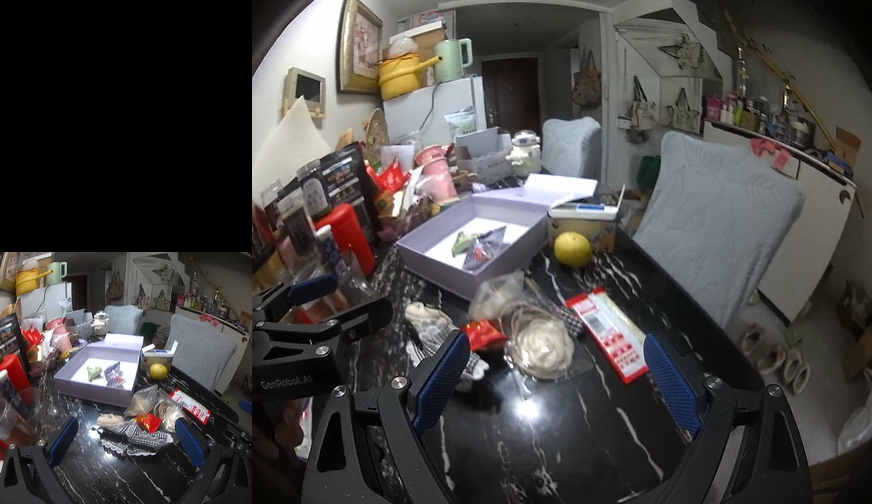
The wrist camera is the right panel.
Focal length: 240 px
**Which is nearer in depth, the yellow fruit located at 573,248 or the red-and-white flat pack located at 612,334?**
The red-and-white flat pack is closer to the camera.

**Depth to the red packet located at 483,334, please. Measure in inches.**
Maybe 9.3 inches.

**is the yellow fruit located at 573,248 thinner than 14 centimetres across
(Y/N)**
Y.

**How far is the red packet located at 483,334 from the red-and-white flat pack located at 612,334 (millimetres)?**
About 146 millimetres, straight-line.

